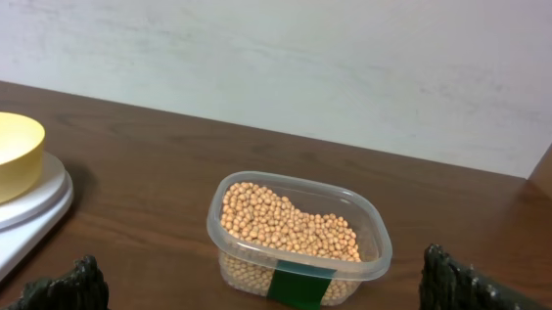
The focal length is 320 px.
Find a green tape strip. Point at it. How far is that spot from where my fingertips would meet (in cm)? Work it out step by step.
Where the fingertips would meet: at (255, 291), depth: about 9.5 cm
Green tape strip: at (297, 289), depth: about 26.7 cm
Forward = object depth - fingertip depth = 26.7 - 9.5 = 17.2 cm
Right of the fingertips: about 3.4 cm
Down from the fingertips: about 6.2 cm
Straight-line distance = sqrt(forward^2 + right^2 + down^2) = sqrt(17.2^2 + 3.4^2 + 6.2^2) = 18.6 cm
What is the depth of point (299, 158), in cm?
53.4
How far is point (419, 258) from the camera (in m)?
0.368
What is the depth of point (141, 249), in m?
0.312
